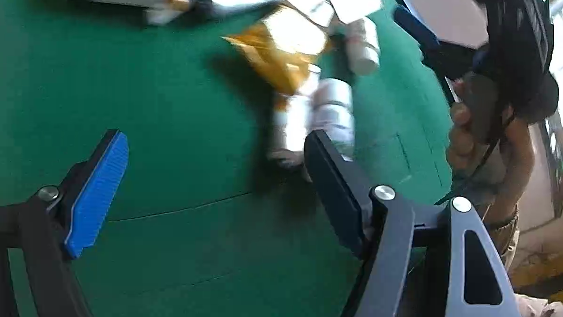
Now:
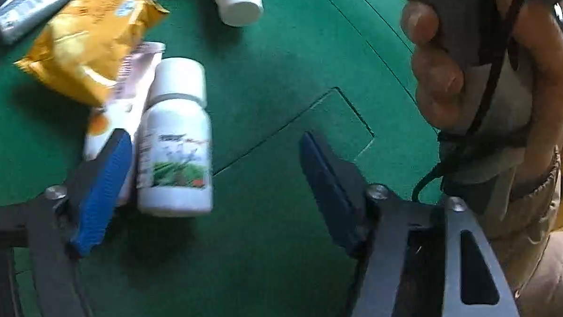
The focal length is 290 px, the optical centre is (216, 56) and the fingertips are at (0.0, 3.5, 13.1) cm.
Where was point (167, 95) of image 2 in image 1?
[336, 102]
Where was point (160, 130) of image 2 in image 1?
[334, 121]
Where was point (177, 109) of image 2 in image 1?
[342, 112]
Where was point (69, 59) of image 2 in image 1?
[280, 55]
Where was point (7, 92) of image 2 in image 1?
[204, 54]
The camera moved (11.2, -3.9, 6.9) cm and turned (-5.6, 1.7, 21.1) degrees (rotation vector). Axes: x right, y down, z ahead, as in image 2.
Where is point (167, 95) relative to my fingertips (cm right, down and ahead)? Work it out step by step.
In image 1: (336, 102)
Lens distortion: too large to triangulate
Estimated depth ≈ 14.0 cm
Right of the camera = (x - centre x) · depth / focal length = (167 - 216) · 14.0 / 290 = -2.4 cm
Down from the camera = (y - centre y) · depth / focal length = (95 - 56) · 14.0 / 290 = 1.9 cm
From the fingertips = (right, down, depth) - fingertips = (-2.4, 1.9, 14.0) - (0.0, 3.5, 13.1) = (-2.4, -1.6, 0.9) cm
Between the fingers? maybe
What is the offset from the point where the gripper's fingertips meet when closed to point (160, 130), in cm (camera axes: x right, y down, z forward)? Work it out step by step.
In image 1: (334, 121)
Lens distortion: too large to triangulate
Estimated depth ≈ 12.8 cm
Right of the camera ≈ -2.6 cm
Down from the camera ≈ 3.4 cm
From the fingertips = (right, down, depth) - fingertips = (-2.6, 3.4, 12.8) - (0.0, 3.5, 13.1) = (-2.6, -0.1, -0.3) cm
Between the fingers? maybe
